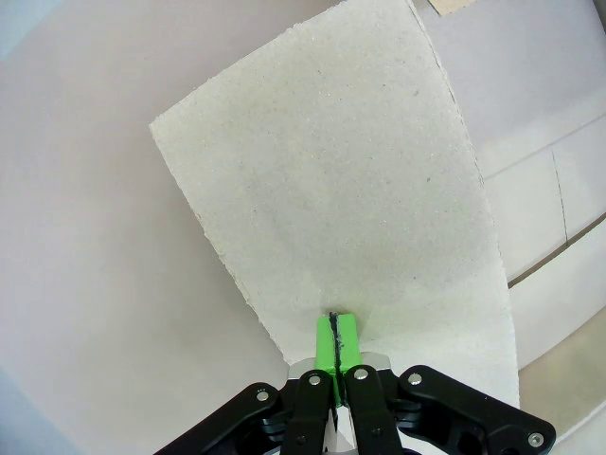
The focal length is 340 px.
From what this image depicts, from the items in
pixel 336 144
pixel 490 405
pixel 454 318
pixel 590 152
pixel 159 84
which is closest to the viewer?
pixel 490 405

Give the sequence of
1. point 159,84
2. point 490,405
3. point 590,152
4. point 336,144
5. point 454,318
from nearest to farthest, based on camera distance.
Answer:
point 490,405, point 336,144, point 454,318, point 159,84, point 590,152

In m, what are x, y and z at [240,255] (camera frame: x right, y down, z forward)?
(-0.026, 0.011, 0.146)

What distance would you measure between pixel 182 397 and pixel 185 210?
180 millimetres

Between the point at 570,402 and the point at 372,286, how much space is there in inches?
10.84

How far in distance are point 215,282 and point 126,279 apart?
2.80 inches

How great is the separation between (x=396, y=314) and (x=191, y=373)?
20.3 cm

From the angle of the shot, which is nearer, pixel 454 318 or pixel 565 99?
pixel 454 318

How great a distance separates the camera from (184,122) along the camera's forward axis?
0.12 m

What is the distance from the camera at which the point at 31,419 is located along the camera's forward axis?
0.31m

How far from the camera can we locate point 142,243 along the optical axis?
225mm

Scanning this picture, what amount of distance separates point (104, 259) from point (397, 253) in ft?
0.69

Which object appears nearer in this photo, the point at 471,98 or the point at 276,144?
the point at 276,144

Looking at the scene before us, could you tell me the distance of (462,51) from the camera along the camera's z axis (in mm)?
189

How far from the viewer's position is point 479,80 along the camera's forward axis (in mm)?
195

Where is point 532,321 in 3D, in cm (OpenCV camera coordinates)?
(22.1, 8.6, 26.6)

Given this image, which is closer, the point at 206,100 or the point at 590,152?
the point at 206,100

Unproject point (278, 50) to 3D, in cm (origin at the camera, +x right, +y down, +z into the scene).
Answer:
(-0.8, -6.3, 10.9)

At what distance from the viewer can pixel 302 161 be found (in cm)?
12.3

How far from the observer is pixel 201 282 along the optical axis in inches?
9.35

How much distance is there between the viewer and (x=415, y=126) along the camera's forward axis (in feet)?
0.38

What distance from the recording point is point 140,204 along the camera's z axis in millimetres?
216

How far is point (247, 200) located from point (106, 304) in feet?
0.62
